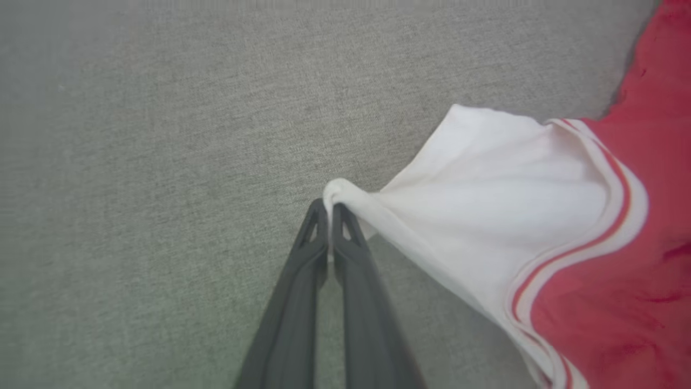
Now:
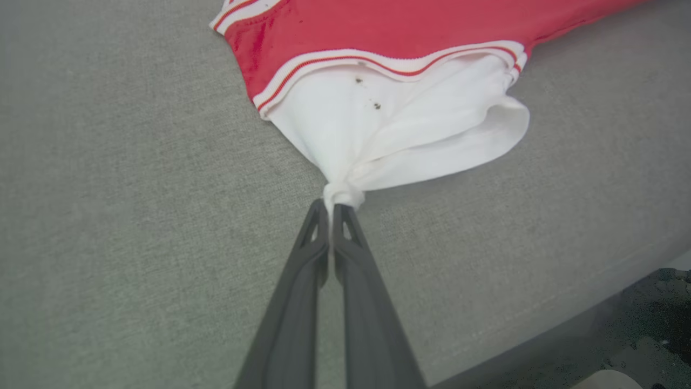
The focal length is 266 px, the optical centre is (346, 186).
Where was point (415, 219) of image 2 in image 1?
[457, 301]
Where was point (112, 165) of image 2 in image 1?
[99, 208]
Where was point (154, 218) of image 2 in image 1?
[145, 279]
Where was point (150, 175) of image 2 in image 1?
[143, 224]
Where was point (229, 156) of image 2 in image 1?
[236, 207]
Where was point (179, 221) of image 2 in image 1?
[173, 286]
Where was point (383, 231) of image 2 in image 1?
[416, 314]
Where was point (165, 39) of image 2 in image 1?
[169, 52]
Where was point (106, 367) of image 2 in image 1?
out of view
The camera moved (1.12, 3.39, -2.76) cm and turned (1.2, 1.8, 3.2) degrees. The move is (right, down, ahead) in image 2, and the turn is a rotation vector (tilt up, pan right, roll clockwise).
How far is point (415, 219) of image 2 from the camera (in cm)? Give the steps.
Match in image 1: (457, 301)
Lens distortion: small
Without the rotation = (457, 301) rotated by (-1.2, -1.8, -3.2) degrees = (455, 300)
Parallax in y = 300 − 219 = 81 px
Pixels from centre = 300 − 186 = 114 px
Depth = (focal length × move down − pixels from centre × move ahead) / parallax = (266 × 3.39 − 114 × (-2.76)) / 81 = (901.74 − (-314.64)) / 81 = 1216.38 / 81 = 15.0 cm
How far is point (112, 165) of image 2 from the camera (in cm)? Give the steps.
Match in image 1: (99, 208)
Lens distortion: too large to triangulate
Depth by eye ≈ 15.4 cm
